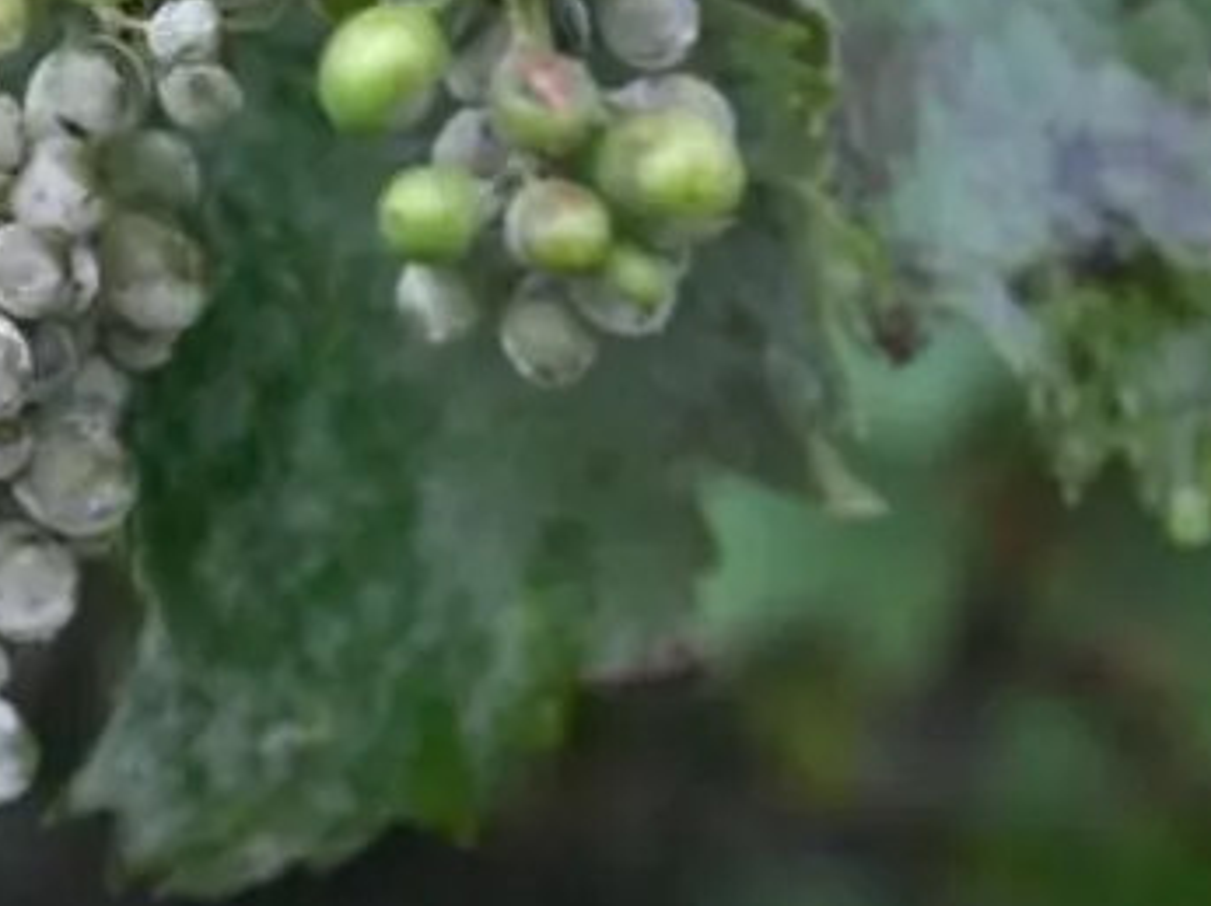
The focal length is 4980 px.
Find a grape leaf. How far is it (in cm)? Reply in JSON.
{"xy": [421, 501], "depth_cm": 45.7}
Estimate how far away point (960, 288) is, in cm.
45.7
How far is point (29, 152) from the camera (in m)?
0.383
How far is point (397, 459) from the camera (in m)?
0.456
